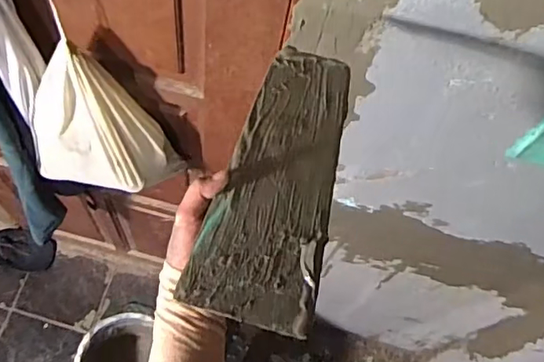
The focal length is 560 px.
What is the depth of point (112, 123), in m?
0.902
